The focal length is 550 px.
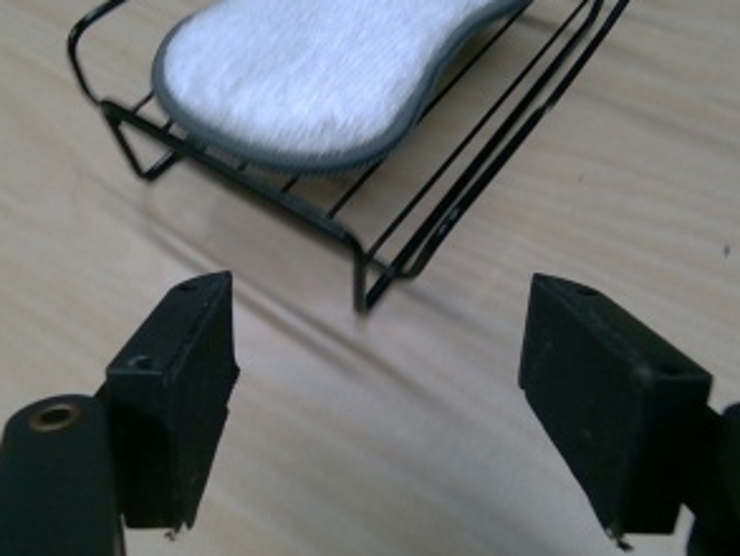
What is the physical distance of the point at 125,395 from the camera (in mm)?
66

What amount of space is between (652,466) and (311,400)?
11.1 cm

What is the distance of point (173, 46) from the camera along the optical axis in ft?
0.57

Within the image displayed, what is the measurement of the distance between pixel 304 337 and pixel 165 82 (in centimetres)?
9.3

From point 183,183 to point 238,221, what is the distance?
32mm

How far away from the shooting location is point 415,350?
179 millimetres

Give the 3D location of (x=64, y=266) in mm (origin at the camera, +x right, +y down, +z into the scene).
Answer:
(-112, -4, 193)

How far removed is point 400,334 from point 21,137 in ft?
0.61

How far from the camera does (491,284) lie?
0.19 metres

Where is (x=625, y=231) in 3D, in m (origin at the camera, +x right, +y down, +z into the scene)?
(0.091, -0.017, 0.205)

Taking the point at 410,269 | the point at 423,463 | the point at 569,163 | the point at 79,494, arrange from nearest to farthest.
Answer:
the point at 79,494
the point at 423,463
the point at 410,269
the point at 569,163

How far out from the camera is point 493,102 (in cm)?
24.1

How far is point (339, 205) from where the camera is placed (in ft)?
0.68

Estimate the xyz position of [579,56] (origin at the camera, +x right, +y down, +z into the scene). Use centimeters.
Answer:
(9.5, -10.1, 25.6)

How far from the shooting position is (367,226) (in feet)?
0.67

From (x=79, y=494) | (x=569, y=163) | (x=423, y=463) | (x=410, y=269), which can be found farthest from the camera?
(x=569, y=163)

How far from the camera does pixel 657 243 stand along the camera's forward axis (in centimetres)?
20.2

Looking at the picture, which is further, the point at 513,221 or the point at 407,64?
the point at 513,221

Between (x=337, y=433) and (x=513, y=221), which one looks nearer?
(x=337, y=433)

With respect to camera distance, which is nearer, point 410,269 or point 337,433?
point 337,433

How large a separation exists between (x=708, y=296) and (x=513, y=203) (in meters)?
0.07

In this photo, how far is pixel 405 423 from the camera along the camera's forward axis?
0.547 feet

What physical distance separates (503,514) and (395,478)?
1.20 inches
